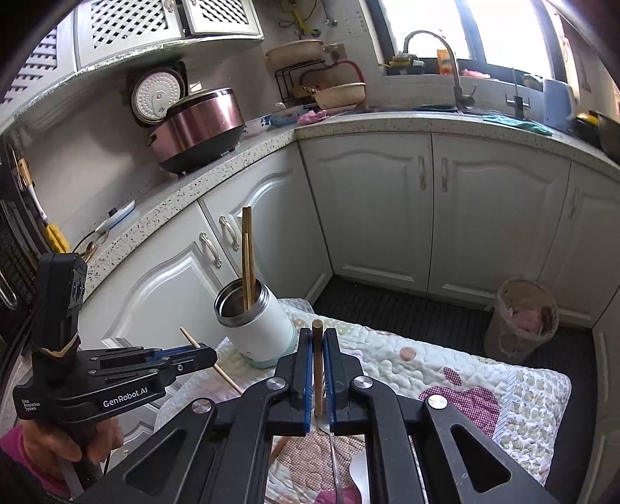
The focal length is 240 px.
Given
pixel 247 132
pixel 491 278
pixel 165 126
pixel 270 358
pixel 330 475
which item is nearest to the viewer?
pixel 330 475

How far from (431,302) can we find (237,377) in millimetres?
889

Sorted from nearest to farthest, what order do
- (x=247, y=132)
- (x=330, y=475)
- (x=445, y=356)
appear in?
(x=330, y=475)
(x=445, y=356)
(x=247, y=132)

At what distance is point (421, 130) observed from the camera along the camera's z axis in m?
0.515

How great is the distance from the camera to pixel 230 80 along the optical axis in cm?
86.2

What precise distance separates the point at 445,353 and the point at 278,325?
0.843 feet

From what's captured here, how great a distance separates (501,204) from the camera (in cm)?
52.9

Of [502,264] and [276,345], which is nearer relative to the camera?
[276,345]

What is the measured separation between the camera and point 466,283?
31.53 inches

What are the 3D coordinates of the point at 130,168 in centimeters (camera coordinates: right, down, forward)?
(-68.5, -40.5, 64.2)

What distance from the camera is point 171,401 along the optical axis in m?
0.350

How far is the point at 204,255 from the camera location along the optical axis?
21.72 inches

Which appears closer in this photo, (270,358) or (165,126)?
(270,358)

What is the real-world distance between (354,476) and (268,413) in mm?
256

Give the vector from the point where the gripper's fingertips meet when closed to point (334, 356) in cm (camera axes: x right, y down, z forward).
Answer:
(0.8, -0.2, -3.3)

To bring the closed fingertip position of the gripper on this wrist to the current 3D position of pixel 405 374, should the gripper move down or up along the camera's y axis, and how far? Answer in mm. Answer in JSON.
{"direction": "down", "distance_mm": 106}

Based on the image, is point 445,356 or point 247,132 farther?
point 247,132

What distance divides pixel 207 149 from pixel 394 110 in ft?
2.764

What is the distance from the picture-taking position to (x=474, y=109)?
0.626m

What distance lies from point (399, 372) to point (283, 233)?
616 mm

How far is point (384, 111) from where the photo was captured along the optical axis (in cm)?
86.0

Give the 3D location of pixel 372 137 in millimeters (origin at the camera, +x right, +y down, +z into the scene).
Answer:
(184, -416, 619)

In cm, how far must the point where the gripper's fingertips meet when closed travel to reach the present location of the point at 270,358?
25.5

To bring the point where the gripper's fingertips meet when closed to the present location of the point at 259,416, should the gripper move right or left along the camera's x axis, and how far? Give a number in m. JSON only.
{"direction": "left", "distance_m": 0.016}

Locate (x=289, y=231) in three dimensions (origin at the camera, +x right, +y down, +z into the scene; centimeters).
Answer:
(-8.0, -15.3, 83.0)

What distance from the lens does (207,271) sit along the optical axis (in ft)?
1.876

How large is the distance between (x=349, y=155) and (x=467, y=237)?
0.481m
